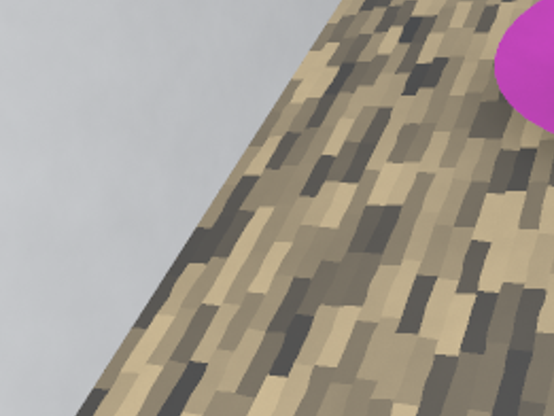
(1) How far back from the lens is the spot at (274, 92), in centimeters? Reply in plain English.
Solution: The camera sees the spot at (274, 92) at a depth of 106.6 centimeters.
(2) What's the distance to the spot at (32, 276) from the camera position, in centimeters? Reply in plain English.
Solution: Seen from the camera, the spot at (32, 276) lies at a depth of 73.0 centimeters.
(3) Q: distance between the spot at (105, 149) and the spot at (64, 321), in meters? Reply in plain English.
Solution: A string stretched from the spot at (105, 149) to the spot at (64, 321) would measure 0.159 meters.
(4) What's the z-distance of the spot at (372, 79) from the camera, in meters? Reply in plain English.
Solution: Looking through the camera, the spot at (372, 79) is about 0.431 meters away.
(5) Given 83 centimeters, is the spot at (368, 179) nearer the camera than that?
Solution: yes
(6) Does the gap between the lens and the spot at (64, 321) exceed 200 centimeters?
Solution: no
